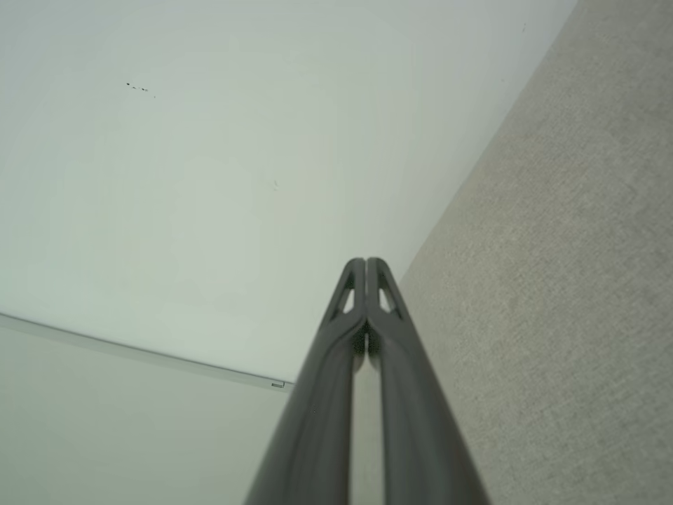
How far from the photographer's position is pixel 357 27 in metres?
0.485

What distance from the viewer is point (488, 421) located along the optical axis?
0.230m

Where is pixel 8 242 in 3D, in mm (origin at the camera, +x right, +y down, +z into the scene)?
(-713, -22, 771)

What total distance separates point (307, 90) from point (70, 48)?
38.8 centimetres

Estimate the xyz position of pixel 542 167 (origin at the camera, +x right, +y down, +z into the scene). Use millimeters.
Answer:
(162, -66, 256)

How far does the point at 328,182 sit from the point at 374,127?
0.431ft

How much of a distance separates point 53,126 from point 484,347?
0.793 metres

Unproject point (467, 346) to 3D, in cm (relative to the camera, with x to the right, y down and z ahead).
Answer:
(11.0, 8.0, 28.3)

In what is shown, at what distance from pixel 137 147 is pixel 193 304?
1.292 feet

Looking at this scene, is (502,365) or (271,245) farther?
(271,245)

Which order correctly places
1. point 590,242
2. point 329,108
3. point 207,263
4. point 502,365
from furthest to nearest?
point 207,263, point 329,108, point 502,365, point 590,242

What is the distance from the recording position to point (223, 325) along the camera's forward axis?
0.910 m

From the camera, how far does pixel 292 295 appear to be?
82.1cm

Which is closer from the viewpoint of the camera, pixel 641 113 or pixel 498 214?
pixel 641 113

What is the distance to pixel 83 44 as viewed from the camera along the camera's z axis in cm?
55.3

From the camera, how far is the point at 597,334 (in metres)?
0.170

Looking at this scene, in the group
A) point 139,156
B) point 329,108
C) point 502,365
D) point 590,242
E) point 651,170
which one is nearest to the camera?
point 651,170

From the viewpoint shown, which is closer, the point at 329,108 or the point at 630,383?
the point at 630,383

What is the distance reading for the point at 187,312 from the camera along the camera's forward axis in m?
0.893

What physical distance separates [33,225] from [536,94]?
3.079 feet

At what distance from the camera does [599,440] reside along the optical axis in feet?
0.509

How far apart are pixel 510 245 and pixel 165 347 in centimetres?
98.0

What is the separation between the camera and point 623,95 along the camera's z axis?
0.197 m
